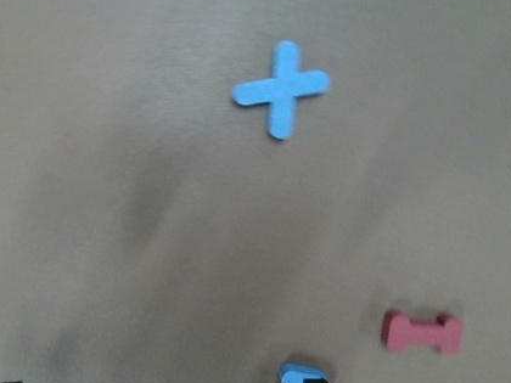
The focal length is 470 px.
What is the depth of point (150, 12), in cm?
18.7
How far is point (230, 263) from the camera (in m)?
0.204
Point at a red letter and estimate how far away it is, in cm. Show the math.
Position in the image: (422, 331)
Endpoints: (381, 329), (462, 335)
Span in the image = √((462 - 381)² + (335 - 329)²) = 81 px
Real span ≈ 3.4 cm
Depth = focal length × real span / span in the image = 470 × 3.4 / 81 = 19.7 cm
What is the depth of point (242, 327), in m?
0.209
